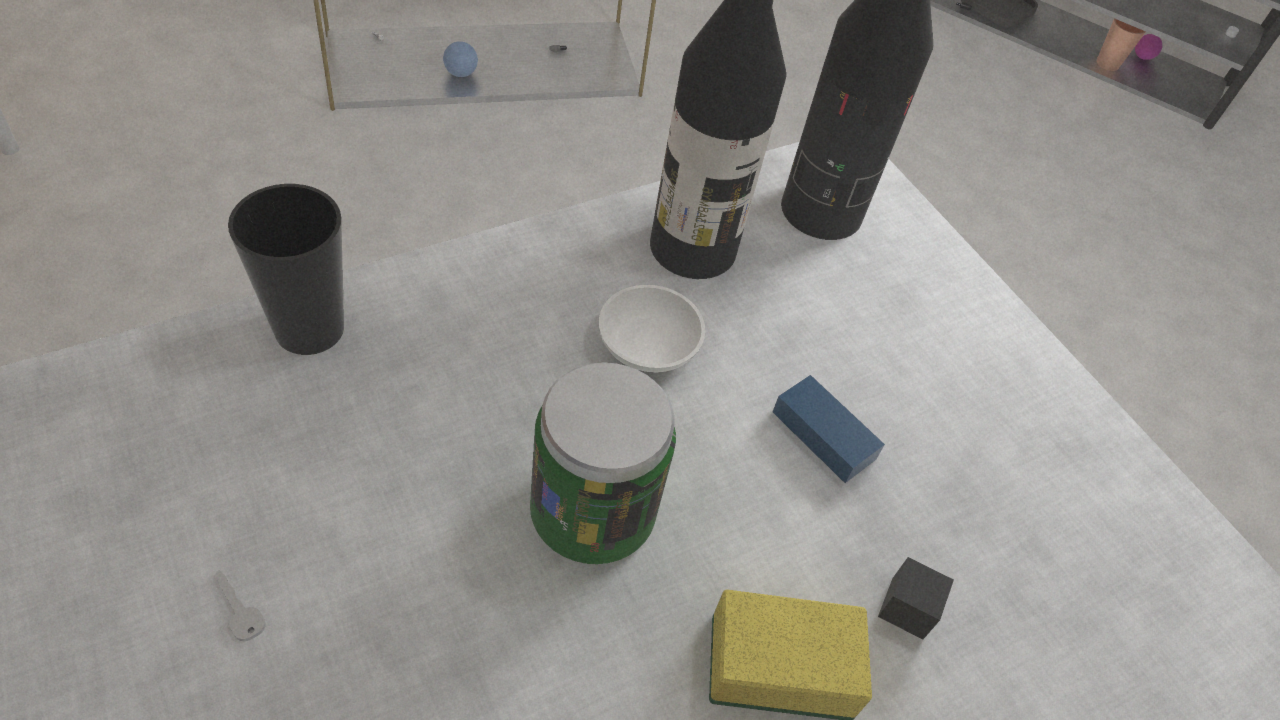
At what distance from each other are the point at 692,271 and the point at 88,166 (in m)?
1.364

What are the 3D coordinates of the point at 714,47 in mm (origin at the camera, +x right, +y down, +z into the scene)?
(51, -214, 687)

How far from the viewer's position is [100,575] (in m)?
0.628

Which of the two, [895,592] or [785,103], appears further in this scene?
[785,103]

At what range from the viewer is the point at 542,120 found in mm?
1945

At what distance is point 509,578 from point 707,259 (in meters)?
0.314

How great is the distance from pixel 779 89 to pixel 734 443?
0.258m

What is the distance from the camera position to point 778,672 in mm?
600

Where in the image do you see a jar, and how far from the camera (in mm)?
[600, 462], 582 mm

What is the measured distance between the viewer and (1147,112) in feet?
7.220

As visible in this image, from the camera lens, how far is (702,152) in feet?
2.423

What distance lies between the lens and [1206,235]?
1969 millimetres

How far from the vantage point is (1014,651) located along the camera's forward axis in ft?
2.198

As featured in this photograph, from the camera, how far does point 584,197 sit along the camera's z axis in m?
1.828

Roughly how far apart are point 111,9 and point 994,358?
75.40 inches

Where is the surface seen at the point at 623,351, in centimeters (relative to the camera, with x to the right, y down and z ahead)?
(-1.3, -0.7, 78.0)

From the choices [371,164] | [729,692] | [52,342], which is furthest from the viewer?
[371,164]

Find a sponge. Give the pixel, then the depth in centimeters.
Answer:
[790,656], 60.7 centimeters

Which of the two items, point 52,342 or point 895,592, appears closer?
point 895,592
